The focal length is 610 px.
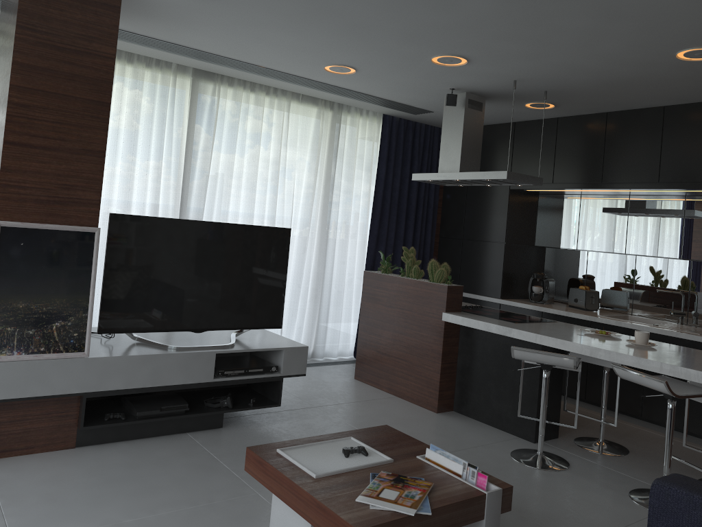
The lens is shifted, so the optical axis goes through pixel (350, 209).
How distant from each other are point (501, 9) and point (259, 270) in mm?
2232

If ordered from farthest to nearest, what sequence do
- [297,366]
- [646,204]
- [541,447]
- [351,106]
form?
[351,106] > [646,204] > [297,366] > [541,447]

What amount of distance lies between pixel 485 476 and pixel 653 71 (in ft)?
9.66

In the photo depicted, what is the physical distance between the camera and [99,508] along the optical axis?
2.66m

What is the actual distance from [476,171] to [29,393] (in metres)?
3.35

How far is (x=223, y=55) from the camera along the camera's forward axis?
461cm

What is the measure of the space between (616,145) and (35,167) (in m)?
4.46

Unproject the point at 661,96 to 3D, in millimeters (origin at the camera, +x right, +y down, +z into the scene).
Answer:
(2390, -868, 4656)

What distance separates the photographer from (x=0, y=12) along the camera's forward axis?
3713 mm

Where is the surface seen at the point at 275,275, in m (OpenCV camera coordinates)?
(-0.52, 0.46, 4.18)

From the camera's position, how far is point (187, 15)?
3.76 metres

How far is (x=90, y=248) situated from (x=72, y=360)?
23.7 inches

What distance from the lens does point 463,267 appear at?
6501mm

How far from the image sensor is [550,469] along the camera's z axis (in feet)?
11.8

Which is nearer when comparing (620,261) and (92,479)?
(92,479)

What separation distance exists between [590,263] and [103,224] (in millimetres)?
4555

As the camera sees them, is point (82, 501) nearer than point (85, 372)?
Yes

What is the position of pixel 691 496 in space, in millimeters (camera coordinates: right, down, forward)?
(1207, 1017, 2147)

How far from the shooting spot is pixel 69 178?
3.24m

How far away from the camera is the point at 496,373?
4367 mm

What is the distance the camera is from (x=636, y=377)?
127 inches

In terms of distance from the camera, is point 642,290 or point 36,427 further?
point 642,290

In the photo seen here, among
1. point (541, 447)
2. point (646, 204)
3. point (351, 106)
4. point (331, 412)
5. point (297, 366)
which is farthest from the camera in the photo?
point (351, 106)
